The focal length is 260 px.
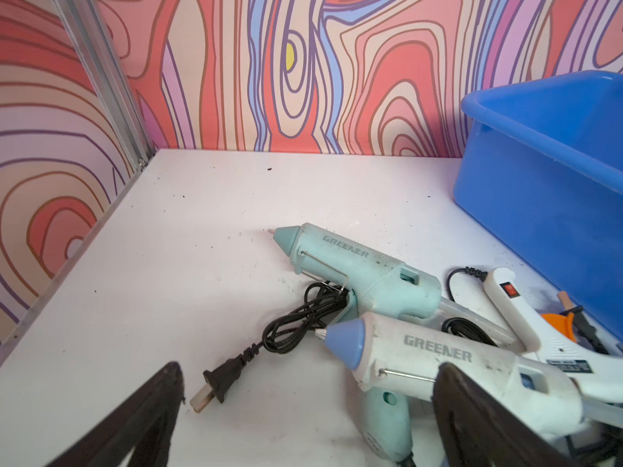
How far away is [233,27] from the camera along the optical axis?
0.358 metres

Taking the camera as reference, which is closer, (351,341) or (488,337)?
(351,341)

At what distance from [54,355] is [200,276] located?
0.425 ft

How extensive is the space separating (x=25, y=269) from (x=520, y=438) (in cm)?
42.5

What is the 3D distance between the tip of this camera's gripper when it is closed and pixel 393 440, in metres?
0.123

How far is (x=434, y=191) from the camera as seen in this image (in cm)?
39.2

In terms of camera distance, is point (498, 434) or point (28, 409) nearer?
point (498, 434)

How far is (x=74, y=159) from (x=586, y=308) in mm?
610

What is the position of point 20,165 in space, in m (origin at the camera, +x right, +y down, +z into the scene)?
(-0.308, -0.067, 0.269)

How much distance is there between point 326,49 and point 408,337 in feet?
1.258

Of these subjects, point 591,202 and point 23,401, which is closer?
point 23,401

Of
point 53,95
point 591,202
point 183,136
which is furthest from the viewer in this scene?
point 183,136

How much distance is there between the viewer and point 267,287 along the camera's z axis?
275 millimetres

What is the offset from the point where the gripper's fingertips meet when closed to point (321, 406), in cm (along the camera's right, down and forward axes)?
(0.9, 7.8, 11.0)

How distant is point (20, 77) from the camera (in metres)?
0.265

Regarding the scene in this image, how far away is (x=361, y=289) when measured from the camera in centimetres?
23.6

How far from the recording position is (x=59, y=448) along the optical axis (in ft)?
0.598

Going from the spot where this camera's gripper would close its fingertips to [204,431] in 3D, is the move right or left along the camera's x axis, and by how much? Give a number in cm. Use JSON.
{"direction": "left", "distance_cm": 7.7}

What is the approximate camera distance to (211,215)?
34.2 cm

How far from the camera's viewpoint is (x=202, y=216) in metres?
0.340

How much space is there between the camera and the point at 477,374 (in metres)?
0.161

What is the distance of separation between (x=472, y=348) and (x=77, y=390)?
11.62 inches

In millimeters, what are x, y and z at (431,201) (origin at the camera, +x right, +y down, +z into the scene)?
(172, -43, 377)

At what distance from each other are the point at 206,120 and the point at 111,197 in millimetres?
192

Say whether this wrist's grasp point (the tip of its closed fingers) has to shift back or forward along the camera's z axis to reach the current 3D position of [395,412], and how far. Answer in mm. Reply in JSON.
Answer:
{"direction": "forward", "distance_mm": 85}

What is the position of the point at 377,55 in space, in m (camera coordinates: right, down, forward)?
(0.099, -0.250, 0.390)

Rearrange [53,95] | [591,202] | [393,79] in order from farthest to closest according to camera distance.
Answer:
[393,79], [53,95], [591,202]
